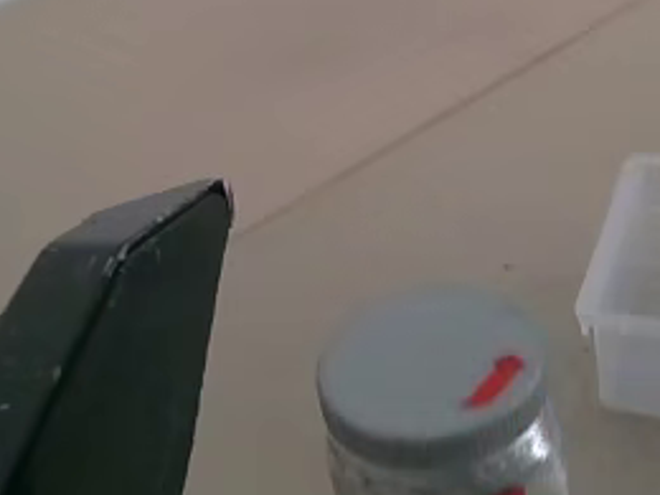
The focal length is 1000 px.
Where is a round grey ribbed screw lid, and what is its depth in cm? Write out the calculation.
Position in the image: (430, 379)
Edge pixels: (318, 376), (544, 376)
Size in pixels = 544 - 318 = 226 px
Physical size ≈ 4.8 cm
Distance = focal length × physical size / size in pixels = 1000 × 4.8 / 226 = 21.2 cm
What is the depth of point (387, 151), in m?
0.51
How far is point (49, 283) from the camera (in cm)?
7.3
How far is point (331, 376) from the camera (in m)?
0.21
